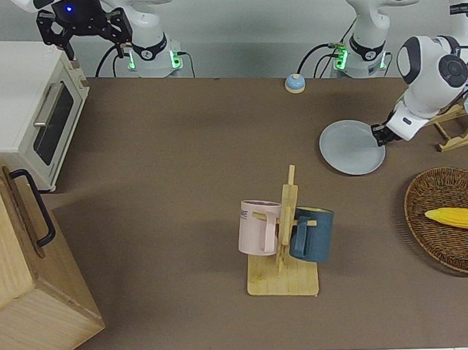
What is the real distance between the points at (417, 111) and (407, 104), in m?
0.027
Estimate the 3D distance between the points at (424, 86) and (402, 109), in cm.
9.0
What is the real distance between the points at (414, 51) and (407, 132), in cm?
18.0
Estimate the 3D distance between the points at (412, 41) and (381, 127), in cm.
23.8
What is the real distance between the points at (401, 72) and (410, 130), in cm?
13.6
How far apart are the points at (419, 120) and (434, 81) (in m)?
0.122
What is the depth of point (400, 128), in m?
0.882
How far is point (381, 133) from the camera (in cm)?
105.5
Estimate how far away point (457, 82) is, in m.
0.774
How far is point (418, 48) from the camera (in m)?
0.836
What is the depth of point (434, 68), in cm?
78.6
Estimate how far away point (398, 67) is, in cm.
88.8
